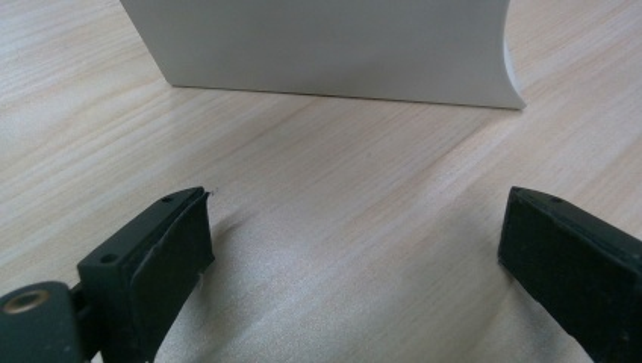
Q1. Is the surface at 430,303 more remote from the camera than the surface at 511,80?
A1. No

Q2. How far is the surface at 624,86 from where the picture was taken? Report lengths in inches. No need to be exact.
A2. 5 inches

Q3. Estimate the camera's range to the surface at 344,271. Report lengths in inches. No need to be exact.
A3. 4 inches

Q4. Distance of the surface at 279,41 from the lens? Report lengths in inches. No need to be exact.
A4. 5 inches

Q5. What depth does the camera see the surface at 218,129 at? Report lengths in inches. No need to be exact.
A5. 5 inches

